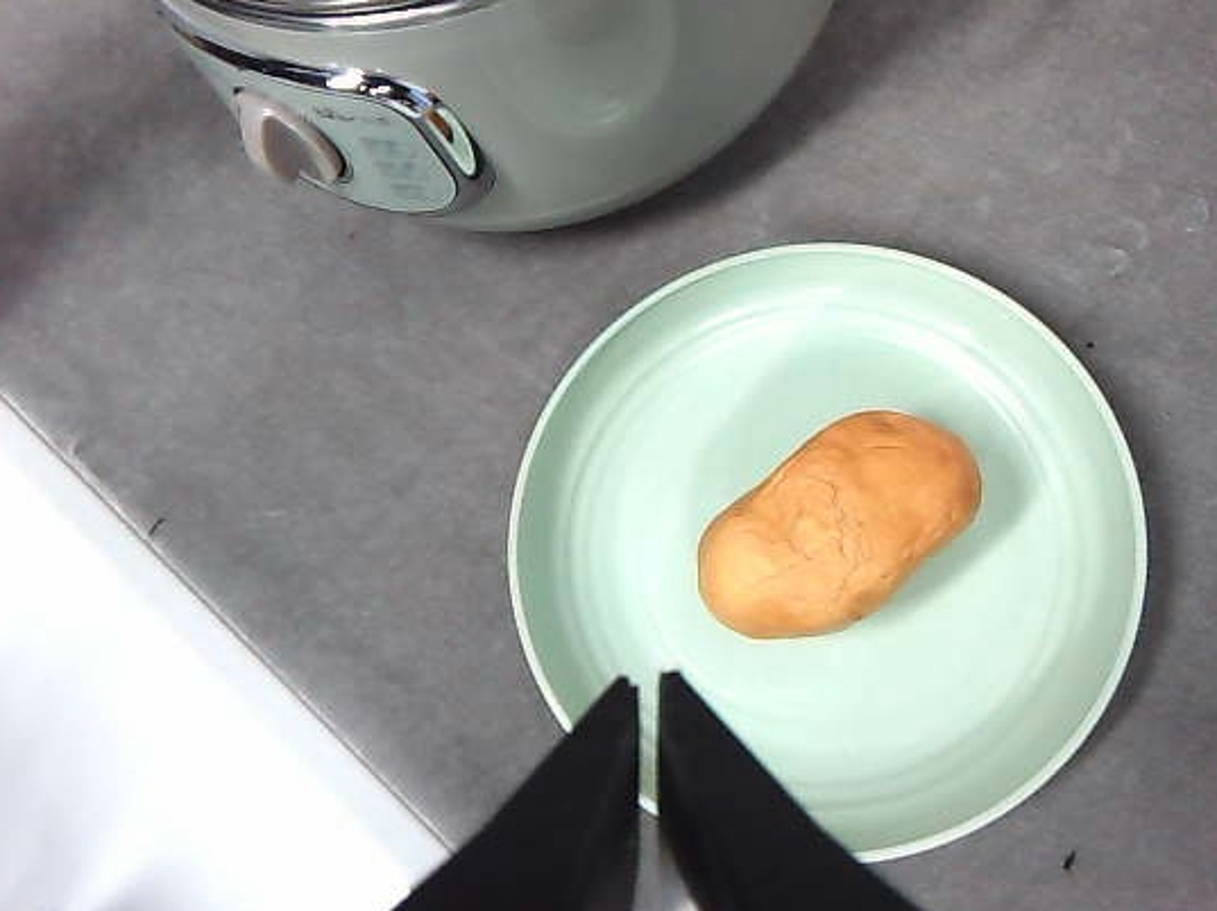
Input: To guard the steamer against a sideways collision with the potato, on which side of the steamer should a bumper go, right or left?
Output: Right
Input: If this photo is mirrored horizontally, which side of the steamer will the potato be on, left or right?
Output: Left
